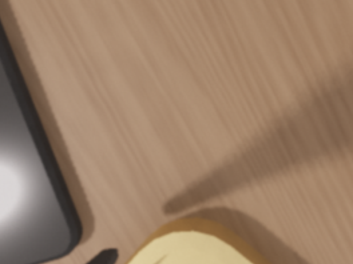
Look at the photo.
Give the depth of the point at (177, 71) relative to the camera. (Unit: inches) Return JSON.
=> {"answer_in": 6.6}
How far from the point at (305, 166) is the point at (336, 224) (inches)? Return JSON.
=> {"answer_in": 1.0}
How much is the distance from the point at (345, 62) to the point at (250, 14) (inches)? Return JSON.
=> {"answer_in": 1.4}
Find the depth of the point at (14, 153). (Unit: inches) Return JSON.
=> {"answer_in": 6.8}
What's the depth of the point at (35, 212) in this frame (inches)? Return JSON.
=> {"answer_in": 6.9}
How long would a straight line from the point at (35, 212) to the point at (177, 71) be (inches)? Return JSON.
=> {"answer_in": 2.7}
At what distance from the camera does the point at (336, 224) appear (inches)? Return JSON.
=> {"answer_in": 6.6}
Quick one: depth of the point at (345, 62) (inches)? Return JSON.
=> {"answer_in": 6.2}
